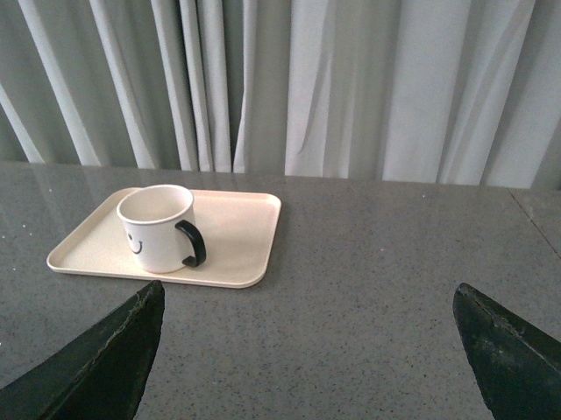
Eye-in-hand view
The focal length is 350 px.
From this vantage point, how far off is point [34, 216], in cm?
59.0 cm
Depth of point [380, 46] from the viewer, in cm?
56.2 cm
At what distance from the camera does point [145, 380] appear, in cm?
8.9 cm
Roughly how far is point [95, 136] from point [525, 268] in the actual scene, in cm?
81.0 cm
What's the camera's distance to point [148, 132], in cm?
71.9 cm
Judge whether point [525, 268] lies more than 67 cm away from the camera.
no
